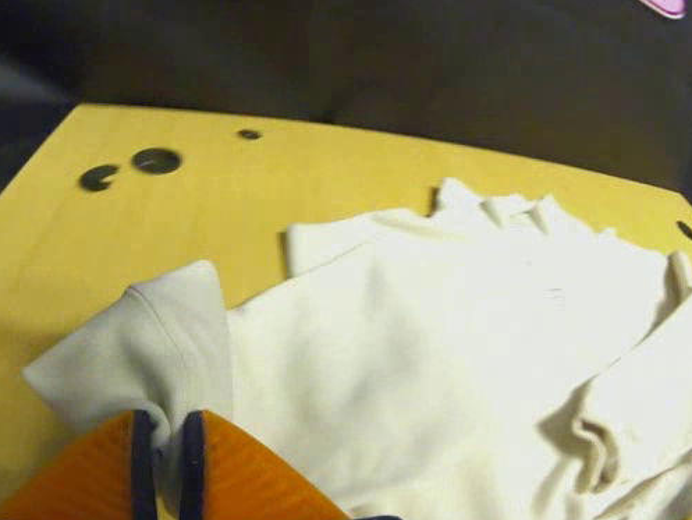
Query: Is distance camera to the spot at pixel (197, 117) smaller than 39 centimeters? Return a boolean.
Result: False
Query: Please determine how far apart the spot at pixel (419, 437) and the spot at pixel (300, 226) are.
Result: About 21.8 centimeters.
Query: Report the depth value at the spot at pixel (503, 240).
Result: About 43.4 centimeters.
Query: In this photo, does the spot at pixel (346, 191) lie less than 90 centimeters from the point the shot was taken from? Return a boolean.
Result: True
